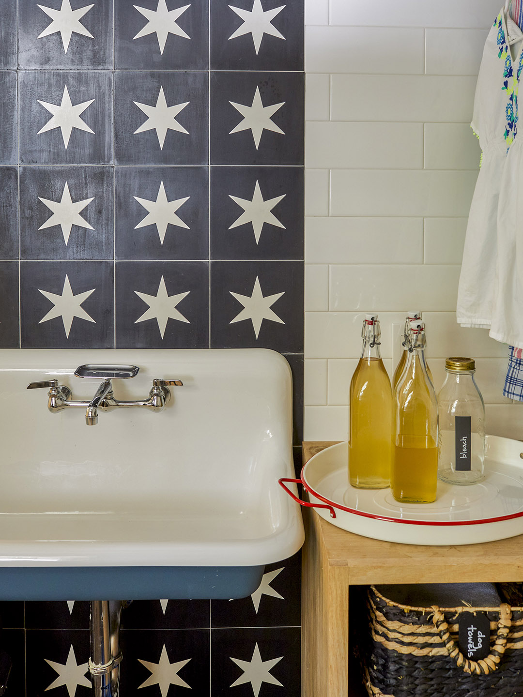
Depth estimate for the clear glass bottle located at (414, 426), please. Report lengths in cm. 141.3
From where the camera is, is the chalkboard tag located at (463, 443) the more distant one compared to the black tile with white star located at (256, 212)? No
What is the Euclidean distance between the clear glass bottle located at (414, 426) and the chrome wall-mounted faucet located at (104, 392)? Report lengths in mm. 613
